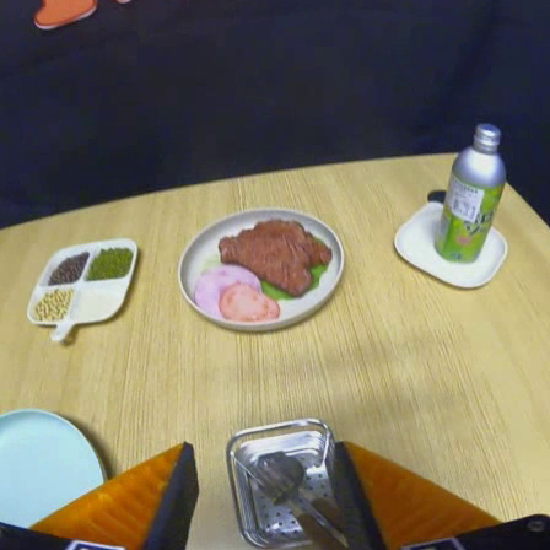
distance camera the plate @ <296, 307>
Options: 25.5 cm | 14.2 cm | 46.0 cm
46.0 cm

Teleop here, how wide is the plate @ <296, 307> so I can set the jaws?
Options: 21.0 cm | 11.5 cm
21.0 cm

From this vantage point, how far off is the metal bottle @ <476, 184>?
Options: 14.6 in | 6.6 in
14.6 in

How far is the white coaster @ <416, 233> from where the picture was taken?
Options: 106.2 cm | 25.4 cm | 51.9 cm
51.9 cm

